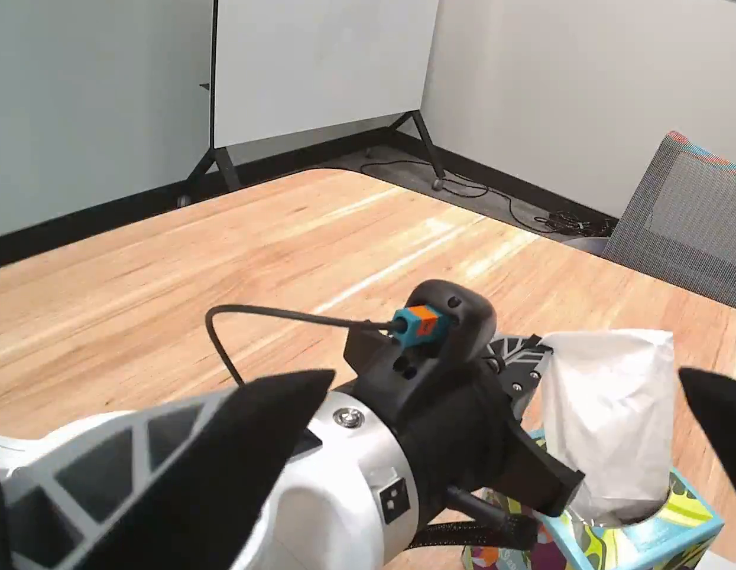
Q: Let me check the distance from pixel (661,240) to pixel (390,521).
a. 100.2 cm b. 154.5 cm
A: a
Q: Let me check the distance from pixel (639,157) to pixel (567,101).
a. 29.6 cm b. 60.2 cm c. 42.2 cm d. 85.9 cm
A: c
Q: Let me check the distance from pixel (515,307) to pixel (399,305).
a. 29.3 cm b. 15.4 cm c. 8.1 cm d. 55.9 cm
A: b
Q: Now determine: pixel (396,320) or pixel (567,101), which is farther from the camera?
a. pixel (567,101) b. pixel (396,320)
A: a
